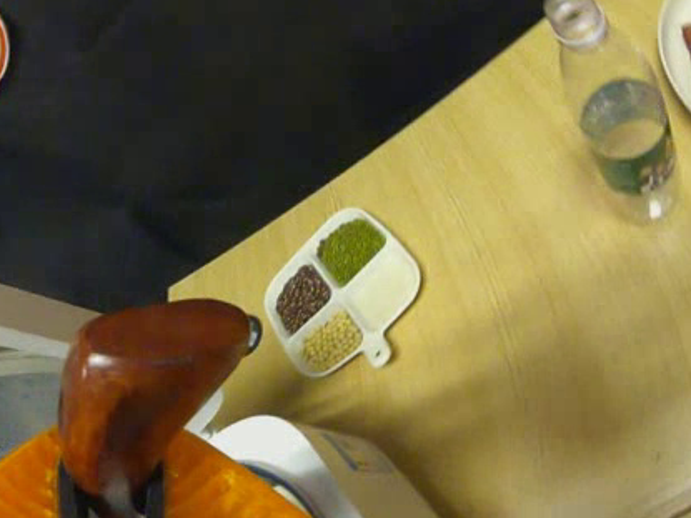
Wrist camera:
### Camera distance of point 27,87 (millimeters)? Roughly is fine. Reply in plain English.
Along the camera's viewing axis, point 27,87 is 510 mm out.

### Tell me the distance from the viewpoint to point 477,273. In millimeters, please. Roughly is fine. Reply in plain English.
Looking through the camera, point 477,273 is about 479 mm away.

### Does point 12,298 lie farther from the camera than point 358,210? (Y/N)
N

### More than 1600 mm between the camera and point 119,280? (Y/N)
N

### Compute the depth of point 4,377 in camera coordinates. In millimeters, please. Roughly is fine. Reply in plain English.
Point 4,377 sits 215 mm from the camera.

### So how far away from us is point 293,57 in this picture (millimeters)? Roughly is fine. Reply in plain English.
The camera is separated from point 293,57 by 560 mm.

